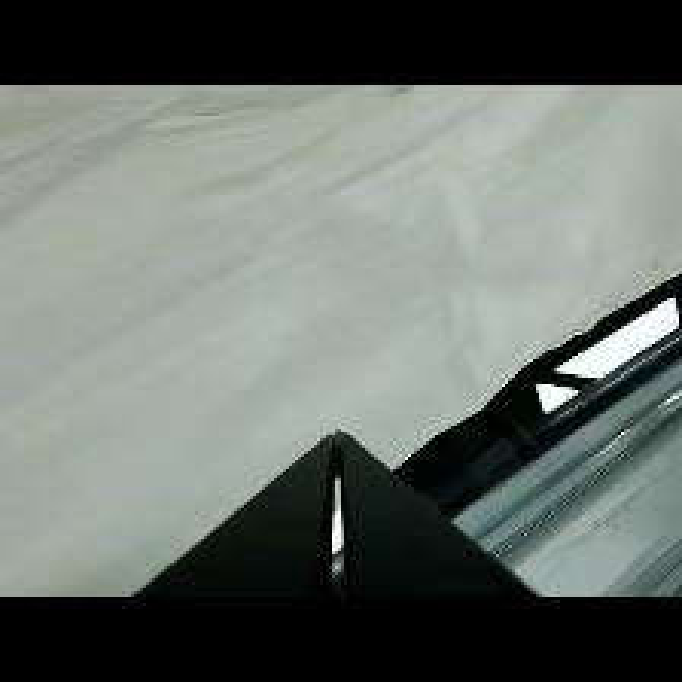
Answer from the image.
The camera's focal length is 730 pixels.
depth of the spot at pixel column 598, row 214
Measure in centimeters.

~43.0 centimeters

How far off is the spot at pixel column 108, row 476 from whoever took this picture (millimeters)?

~288 millimeters

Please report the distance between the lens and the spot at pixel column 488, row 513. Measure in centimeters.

~40.1 centimeters

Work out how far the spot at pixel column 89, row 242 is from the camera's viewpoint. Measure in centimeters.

~27.7 centimeters

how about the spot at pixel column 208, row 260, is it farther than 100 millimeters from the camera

Yes

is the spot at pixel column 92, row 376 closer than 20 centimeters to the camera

No

